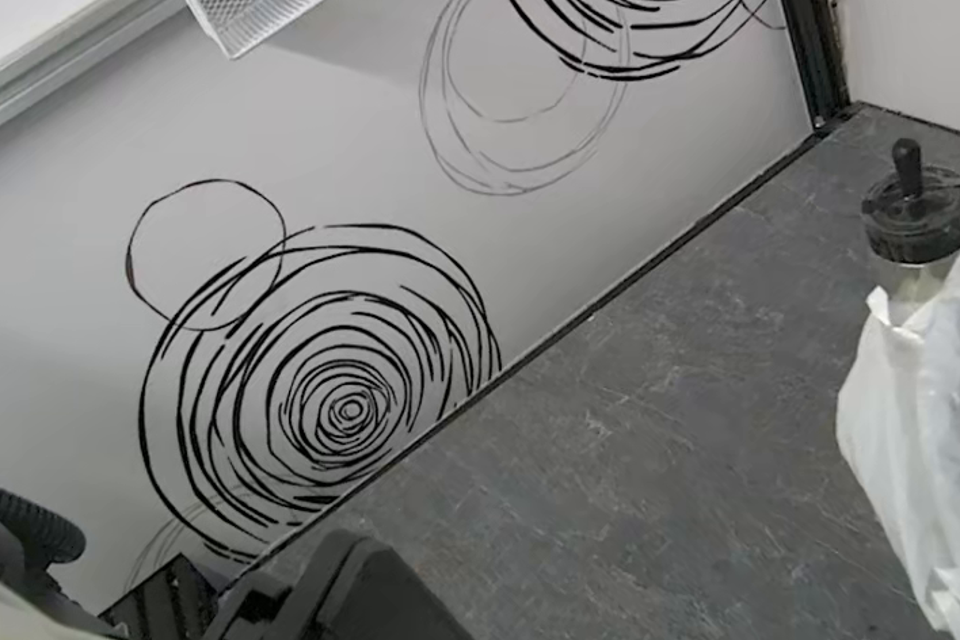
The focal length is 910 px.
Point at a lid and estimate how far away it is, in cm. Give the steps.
Pixel: (918, 212)
Edges: (891, 262), (944, 169)
Size in pixels = √((944 − 891)² + (262 − 169)²) = 107 px
True size ≈ 6.4 cm
Depth = focal length × true size / size in pixels = 910 × 6.4 / 107 = 54.4 cm
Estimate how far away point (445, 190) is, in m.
0.78
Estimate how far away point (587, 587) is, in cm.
59.8
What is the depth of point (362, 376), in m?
0.80
